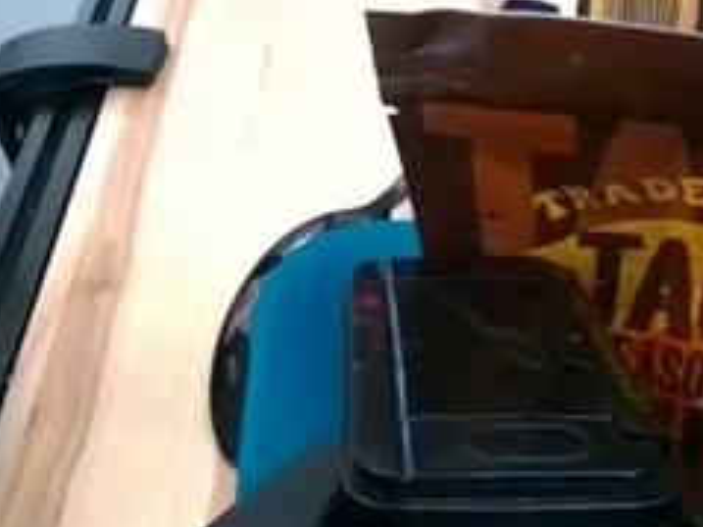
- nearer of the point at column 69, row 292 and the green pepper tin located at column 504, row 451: green pepper tin located at column 504, row 451
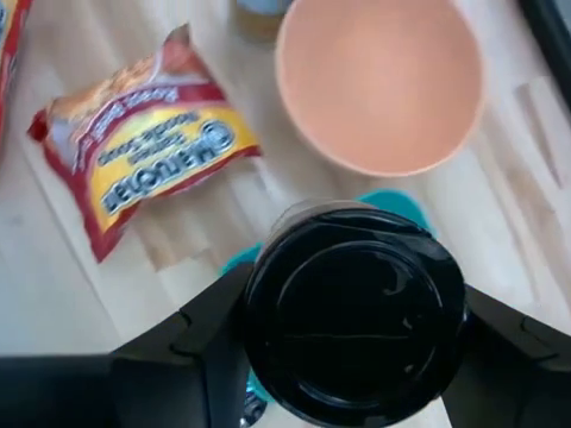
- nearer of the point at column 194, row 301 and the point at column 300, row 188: point at column 194, row 301
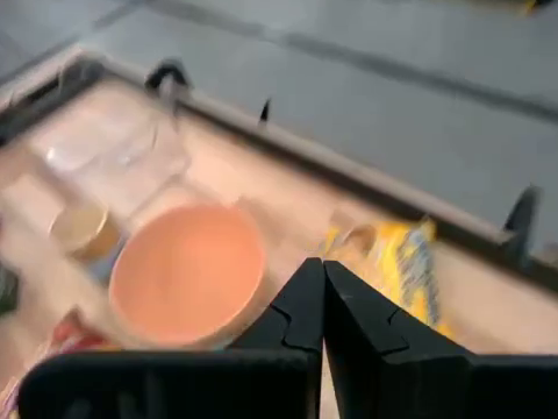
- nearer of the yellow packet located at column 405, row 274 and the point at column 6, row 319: yellow packet located at column 405, row 274
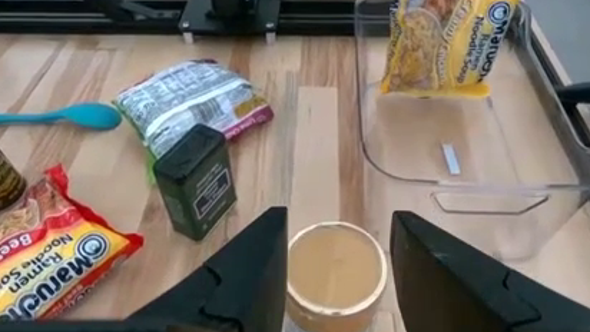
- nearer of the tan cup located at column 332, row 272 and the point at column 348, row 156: tan cup located at column 332, row 272
